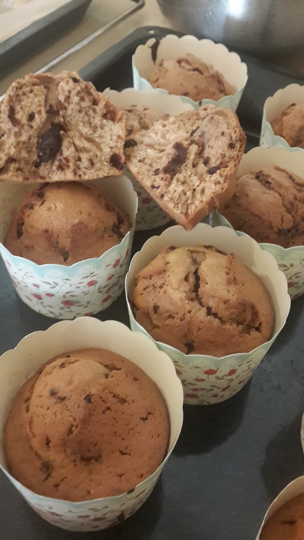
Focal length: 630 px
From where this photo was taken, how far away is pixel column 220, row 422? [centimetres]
27
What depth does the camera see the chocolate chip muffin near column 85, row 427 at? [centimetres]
22
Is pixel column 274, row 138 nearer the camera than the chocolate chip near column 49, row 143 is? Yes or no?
no
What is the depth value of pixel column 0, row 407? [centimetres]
23
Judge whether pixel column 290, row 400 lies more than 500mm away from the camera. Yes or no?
no
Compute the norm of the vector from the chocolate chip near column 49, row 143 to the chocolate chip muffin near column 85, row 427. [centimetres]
12
